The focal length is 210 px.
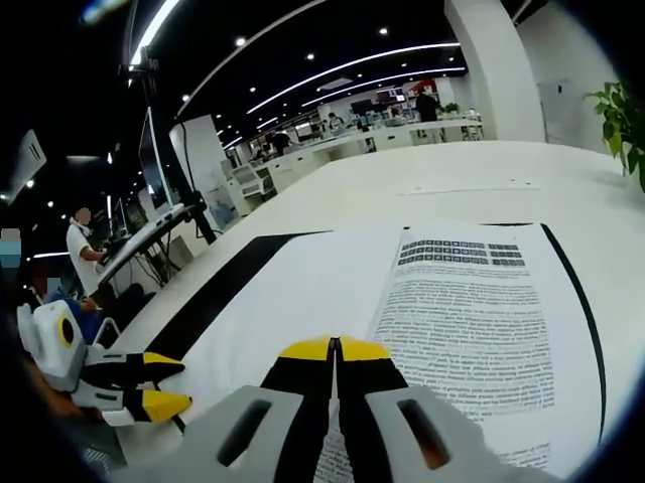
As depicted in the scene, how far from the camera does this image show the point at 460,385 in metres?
0.084

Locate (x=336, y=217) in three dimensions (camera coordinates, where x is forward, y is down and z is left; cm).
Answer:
(36.6, -5.1, -1.0)

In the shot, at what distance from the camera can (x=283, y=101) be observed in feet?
16.353

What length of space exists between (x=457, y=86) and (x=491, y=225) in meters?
6.933

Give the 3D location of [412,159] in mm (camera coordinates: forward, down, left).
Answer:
(593, -276, -258)

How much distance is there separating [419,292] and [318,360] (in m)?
0.109

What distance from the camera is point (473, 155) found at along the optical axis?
0.484m

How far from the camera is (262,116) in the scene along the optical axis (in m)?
5.107

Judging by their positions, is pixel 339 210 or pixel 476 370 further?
pixel 339 210

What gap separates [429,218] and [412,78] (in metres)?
6.942

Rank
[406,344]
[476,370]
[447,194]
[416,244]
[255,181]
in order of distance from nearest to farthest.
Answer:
[476,370] < [406,344] < [416,244] < [447,194] < [255,181]

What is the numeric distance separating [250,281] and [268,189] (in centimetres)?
296.6

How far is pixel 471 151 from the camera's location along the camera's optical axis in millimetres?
531

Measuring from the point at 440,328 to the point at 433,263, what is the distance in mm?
72

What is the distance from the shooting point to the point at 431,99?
122.04 inches

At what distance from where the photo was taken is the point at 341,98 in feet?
17.233

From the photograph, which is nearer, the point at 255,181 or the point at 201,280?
the point at 201,280

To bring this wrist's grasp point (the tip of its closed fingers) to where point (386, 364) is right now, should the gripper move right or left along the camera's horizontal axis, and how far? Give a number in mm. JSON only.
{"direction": "right", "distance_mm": 19}

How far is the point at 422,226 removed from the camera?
0.237m

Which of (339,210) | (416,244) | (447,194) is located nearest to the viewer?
(416,244)

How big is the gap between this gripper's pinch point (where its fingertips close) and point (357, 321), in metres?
0.035

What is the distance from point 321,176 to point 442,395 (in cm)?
75.2

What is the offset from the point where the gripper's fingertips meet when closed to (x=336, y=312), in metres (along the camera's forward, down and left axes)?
(0.048, -0.007, -0.001)

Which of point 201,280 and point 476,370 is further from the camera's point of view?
point 201,280

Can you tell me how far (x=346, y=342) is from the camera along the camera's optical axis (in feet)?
0.319

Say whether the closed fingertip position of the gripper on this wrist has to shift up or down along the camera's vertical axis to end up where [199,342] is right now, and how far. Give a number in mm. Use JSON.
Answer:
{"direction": "down", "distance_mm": 47}

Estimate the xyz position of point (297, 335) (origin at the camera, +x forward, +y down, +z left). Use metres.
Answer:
(0.164, 0.073, 0.027)
